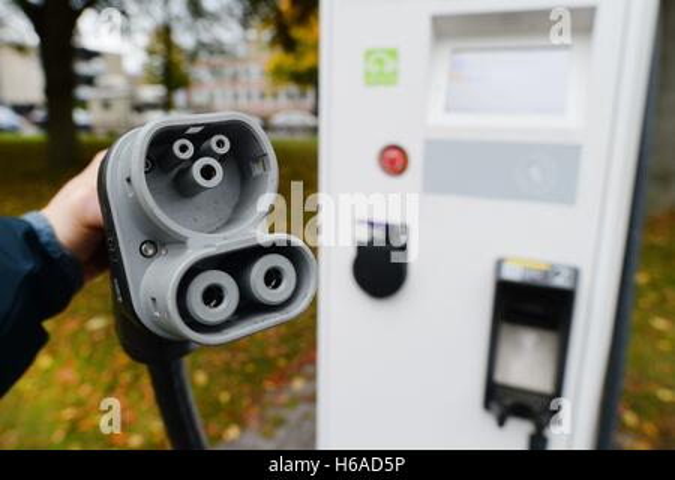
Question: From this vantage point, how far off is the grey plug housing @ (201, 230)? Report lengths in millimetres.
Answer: 448 millimetres or so.

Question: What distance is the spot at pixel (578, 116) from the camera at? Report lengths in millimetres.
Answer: Its depth is about 655 millimetres.

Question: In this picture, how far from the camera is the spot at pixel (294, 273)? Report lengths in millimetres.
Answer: Maybe 450 millimetres.

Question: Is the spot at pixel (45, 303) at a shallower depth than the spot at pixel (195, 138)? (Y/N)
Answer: N.

